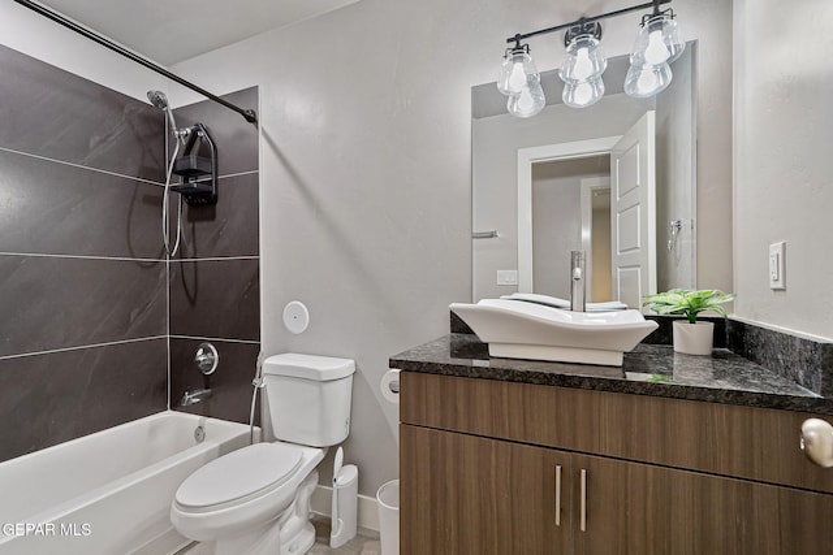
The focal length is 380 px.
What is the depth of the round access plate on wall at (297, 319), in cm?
189.5
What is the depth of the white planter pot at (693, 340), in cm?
111.7
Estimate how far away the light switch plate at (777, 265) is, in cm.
93.8
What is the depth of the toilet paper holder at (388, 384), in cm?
168.4
